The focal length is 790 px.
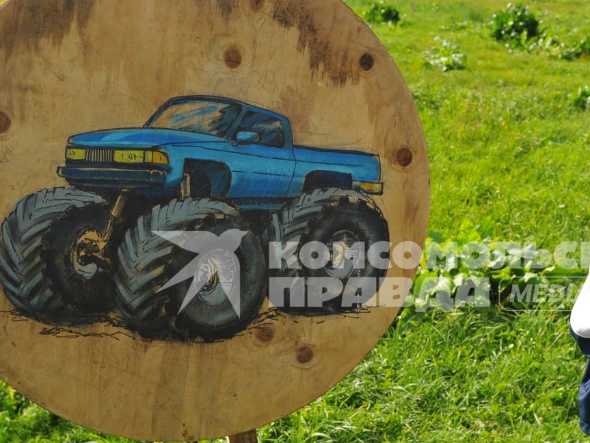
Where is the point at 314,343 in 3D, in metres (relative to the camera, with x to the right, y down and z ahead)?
(0.05, 0.29, 1.87)

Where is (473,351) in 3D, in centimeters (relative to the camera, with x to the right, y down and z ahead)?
(91, 66, 391)

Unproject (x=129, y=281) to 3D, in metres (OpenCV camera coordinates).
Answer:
(-0.35, 0.13, 1.79)

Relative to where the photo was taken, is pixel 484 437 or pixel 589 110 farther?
pixel 589 110

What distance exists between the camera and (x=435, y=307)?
13.8 ft

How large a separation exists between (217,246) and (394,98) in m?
0.53

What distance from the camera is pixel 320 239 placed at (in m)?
1.84

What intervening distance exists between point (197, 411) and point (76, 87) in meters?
0.74

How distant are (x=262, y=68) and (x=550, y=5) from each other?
25276 mm

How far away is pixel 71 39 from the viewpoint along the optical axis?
171 cm

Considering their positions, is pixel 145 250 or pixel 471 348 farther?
pixel 471 348

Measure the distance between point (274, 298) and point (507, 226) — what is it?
3.66m

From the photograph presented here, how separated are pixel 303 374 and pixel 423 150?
0.60m

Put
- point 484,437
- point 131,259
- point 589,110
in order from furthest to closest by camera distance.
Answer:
point 589,110 > point 484,437 > point 131,259

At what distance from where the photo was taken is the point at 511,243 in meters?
4.64

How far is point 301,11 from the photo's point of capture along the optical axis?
1.78 metres

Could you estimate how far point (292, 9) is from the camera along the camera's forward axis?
1.78 meters

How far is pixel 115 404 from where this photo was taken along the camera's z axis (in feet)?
5.96

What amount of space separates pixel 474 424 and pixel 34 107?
8.08 feet

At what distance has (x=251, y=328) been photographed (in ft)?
6.03

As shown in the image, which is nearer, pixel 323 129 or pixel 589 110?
pixel 323 129

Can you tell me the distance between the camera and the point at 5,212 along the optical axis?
173 centimetres

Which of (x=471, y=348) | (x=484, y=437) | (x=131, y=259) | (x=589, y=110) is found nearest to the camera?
(x=131, y=259)
